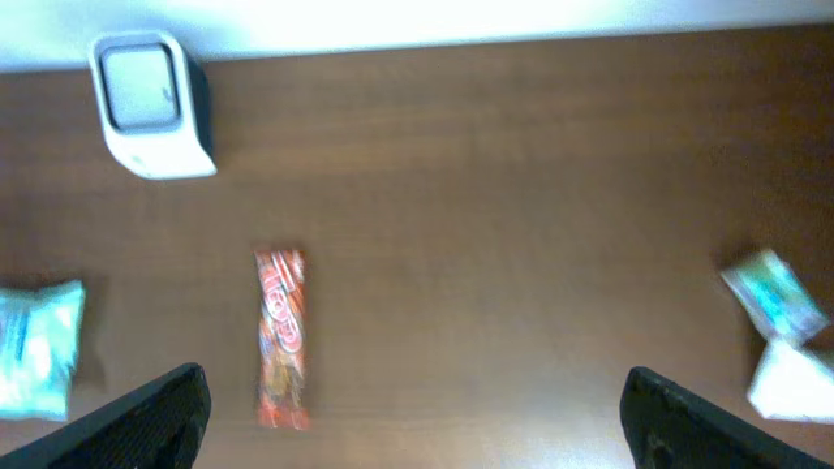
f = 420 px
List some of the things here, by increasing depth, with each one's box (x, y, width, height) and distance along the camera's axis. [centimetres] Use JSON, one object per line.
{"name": "light blue plastic packet", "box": [0, 281, 85, 140], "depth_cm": 40.7}
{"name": "white object", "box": [90, 31, 126, 149], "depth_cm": 41.7}
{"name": "white object", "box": [748, 340, 86, 83], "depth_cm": 41.8}
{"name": "green and white packet", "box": [722, 250, 108, 97], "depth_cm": 42.4}
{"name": "red snack bar", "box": [255, 250, 54, 180], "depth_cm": 45.9}

